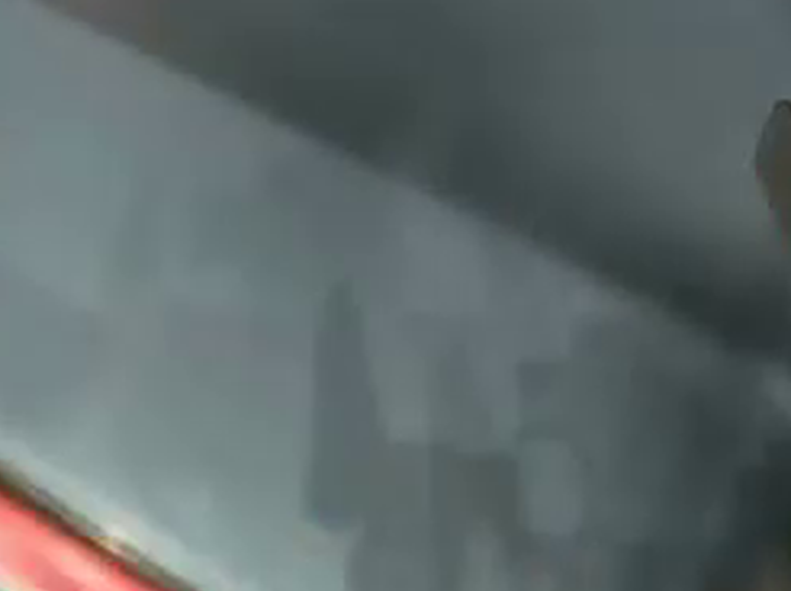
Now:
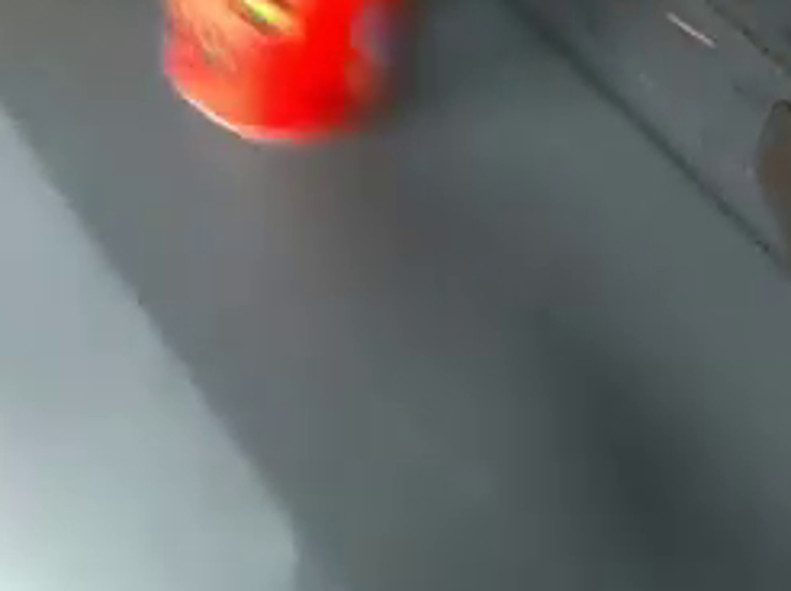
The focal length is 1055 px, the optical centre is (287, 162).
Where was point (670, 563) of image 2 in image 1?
[444, 10]
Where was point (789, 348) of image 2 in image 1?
out of view
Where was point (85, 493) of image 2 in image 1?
[41, 124]
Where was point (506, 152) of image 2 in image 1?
out of view
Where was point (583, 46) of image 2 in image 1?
out of view
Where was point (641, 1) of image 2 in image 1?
out of view
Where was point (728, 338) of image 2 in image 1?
out of view
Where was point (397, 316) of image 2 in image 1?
out of view
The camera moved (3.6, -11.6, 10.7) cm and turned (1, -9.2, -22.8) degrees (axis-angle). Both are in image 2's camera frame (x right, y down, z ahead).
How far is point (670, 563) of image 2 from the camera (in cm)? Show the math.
Same point in image 1: (444, 10)
Lens distortion: small
With the camera's turn undone = (444, 10) rotated by (-1, 9.2, 22.8) degrees = (664, 132)
Shift in y = 132 - 563 = -431 px
Pixels from centre = 132 - 162 = -30 px
Depth = (focal length · move down - pixels from centre · move ahead) / shift = (1055 · (-11.6) - (-30) · 10.7) / (-431) = (-12238 - (-321)) / (-431) = -11917 / (-431) = 27.6 cm
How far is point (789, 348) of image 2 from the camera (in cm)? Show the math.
Same point in image 1: out of view, so can't triangulate
Estimated depth ≈ 29.8 cm
